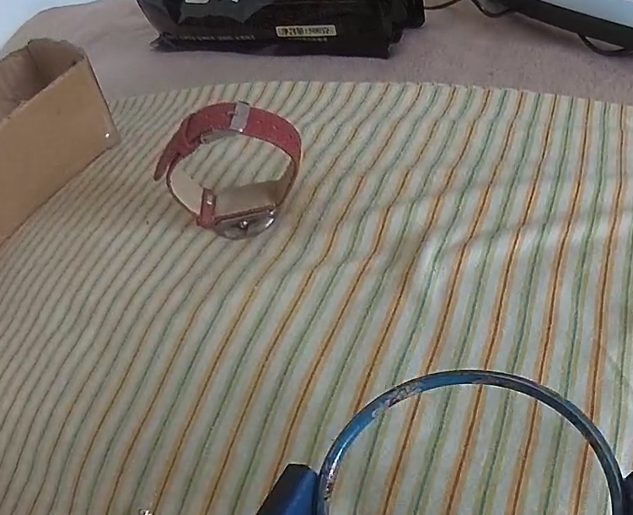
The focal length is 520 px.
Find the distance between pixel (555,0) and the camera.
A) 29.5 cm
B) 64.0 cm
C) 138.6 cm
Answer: A
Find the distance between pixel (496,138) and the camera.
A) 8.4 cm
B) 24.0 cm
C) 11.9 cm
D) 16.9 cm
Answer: B
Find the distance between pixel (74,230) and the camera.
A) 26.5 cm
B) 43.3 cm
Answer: A
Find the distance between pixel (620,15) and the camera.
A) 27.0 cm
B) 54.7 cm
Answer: A
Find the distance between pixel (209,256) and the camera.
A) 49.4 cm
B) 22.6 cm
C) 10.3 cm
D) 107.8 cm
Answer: B
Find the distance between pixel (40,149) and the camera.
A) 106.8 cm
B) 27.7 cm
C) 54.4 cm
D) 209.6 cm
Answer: B
